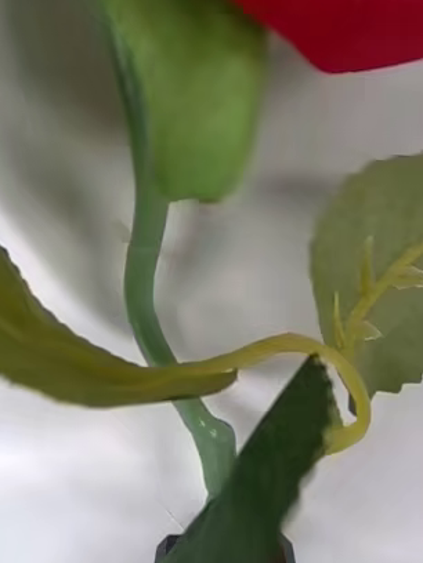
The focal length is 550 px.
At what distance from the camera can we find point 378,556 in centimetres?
10.7

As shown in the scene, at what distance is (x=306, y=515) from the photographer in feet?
0.350

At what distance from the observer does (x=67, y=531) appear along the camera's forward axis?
0.114 meters

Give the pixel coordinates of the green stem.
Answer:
[141,279]

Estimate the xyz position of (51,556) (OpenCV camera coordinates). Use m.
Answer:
(-0.034, 0.059, 0.116)

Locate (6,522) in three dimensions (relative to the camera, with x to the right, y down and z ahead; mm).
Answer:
(-43, 51, 114)

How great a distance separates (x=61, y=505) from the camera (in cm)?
11.1

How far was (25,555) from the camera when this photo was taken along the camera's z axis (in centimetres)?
11.7

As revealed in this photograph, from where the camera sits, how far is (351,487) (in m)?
0.102

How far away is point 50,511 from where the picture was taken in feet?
0.367

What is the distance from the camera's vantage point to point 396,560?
4.23 inches
